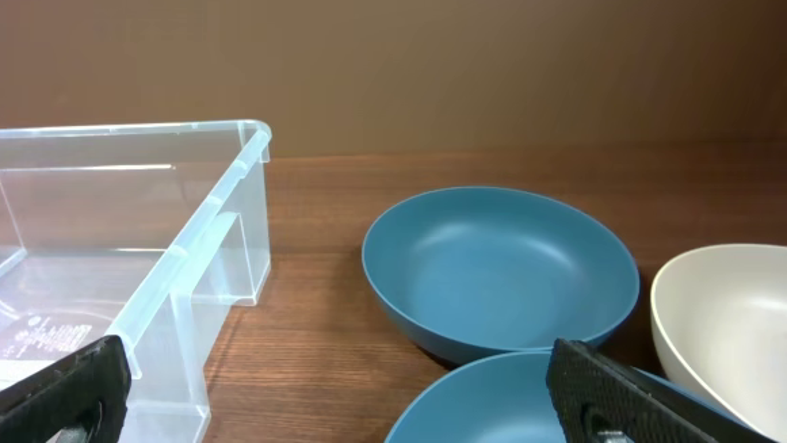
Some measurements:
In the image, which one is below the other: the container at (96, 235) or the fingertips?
the fingertips
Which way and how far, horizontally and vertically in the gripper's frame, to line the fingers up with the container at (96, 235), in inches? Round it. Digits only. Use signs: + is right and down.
[-10, 6]
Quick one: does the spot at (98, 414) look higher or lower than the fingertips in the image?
lower
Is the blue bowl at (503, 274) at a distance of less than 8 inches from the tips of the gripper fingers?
no
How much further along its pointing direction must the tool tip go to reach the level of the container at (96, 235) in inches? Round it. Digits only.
12
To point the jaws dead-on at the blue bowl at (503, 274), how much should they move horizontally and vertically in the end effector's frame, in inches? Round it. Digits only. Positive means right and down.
[5, 6]
